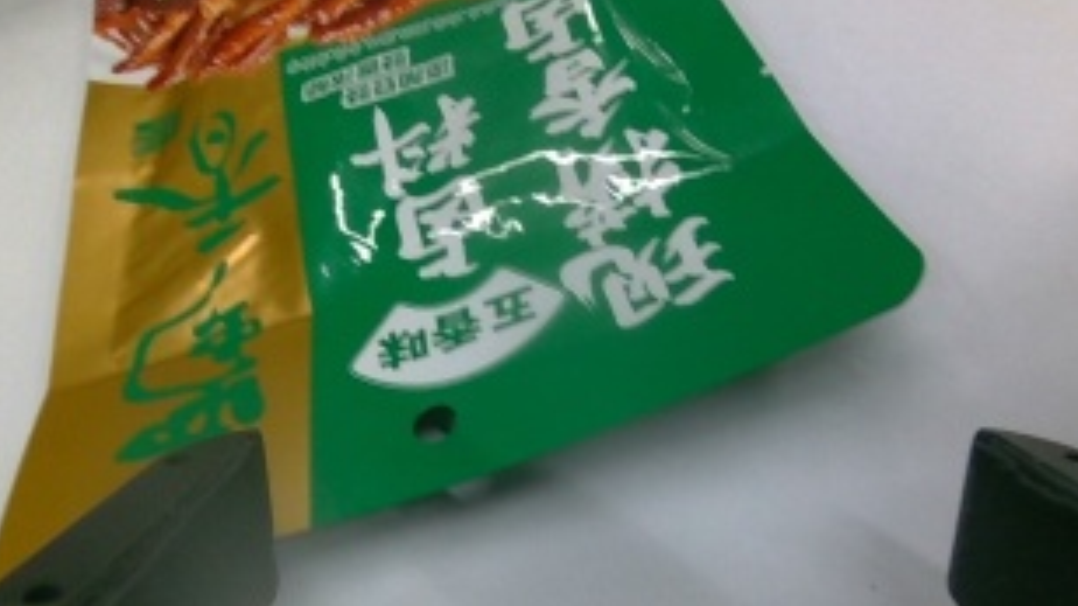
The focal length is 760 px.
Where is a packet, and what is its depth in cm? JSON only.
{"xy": [467, 215], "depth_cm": 15.3}
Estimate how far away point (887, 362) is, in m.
0.128
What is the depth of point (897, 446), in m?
0.121
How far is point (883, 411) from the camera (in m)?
0.124
